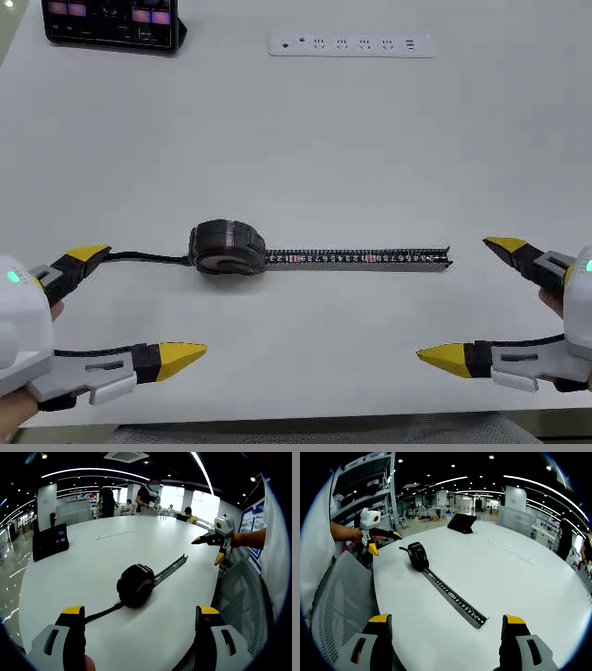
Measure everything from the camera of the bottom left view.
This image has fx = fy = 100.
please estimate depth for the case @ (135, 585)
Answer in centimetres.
16.9 cm.
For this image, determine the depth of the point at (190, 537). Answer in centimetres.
73.9 cm.
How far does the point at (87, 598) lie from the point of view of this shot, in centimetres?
20.0 cm.
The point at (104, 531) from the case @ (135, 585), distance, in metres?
0.554 m.
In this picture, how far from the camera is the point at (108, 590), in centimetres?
23.5 cm.
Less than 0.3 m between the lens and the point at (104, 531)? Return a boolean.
False
